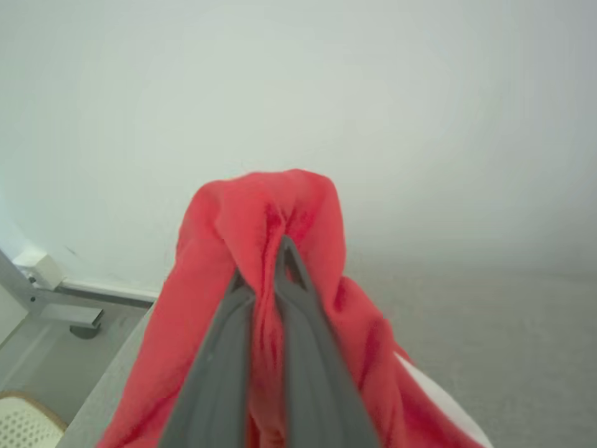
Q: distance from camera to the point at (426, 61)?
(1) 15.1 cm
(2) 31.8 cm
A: (2) 31.8 cm
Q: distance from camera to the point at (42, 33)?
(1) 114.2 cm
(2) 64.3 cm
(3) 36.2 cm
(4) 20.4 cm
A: (3) 36.2 cm
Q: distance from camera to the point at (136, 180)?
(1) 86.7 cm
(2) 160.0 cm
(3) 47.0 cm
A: (3) 47.0 cm
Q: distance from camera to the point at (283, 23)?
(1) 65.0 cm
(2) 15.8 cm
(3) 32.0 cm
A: (3) 32.0 cm
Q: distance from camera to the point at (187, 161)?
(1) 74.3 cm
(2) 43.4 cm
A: (2) 43.4 cm
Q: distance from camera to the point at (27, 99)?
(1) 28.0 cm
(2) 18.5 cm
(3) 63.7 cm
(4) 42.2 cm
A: (4) 42.2 cm
